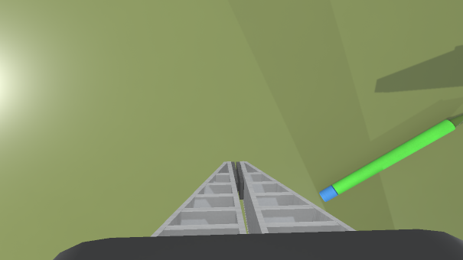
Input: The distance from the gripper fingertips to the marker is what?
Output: 17.6 cm
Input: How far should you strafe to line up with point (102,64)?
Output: left: 9.7 cm
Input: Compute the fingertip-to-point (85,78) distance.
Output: 15.0 cm
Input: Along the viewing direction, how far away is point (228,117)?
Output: 23.0 cm
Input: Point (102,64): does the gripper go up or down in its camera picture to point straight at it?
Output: up
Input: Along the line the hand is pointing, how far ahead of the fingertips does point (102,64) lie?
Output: 9.3 cm
